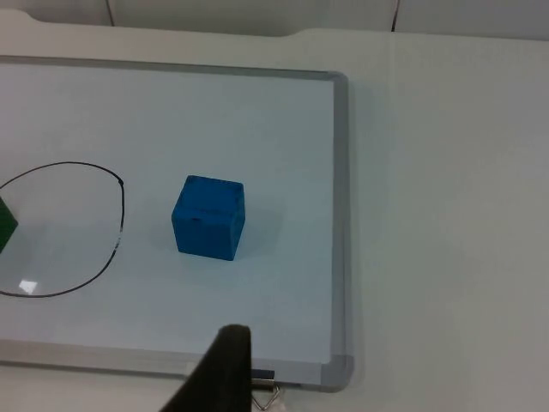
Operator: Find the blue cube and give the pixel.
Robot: (209, 217)
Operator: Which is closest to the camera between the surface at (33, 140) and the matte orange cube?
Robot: Not in frame
